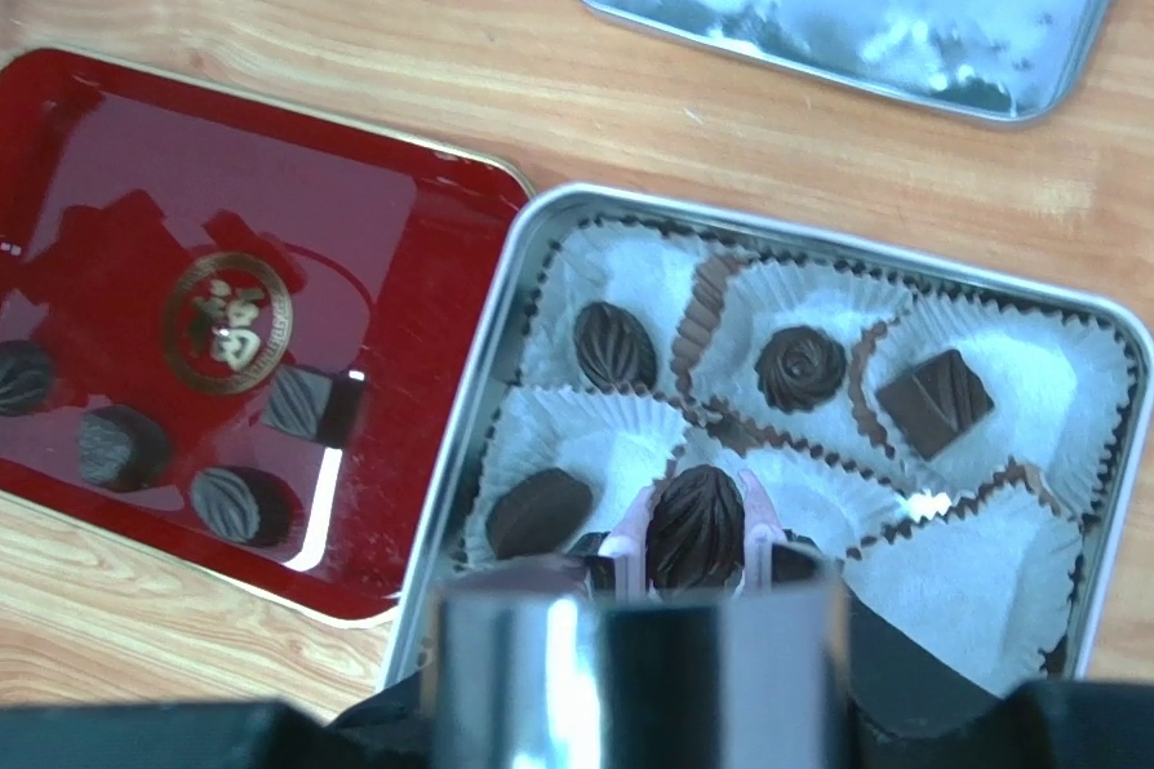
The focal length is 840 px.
Is the round chocolate at (800, 363) too wide for gripper fingers that max out at 4 centimetres? No.
Estimate the width of the dark oval chocolate at (612, 339): is it below 1 centimetre? No.
Which direction, right or left, gets the round chocolate at (800, 363) over to the red tray at (136, 178)? Left.
Going by the photo, to move the dark oval chocolate at (612, 339) to where the round chocolate at (800, 363) is, would you go right or left? Right.
Which way in the image, up or down, should the robot move the red tray at (136, 178) to put it at the ridged chocolate at (4, 372)? Down.
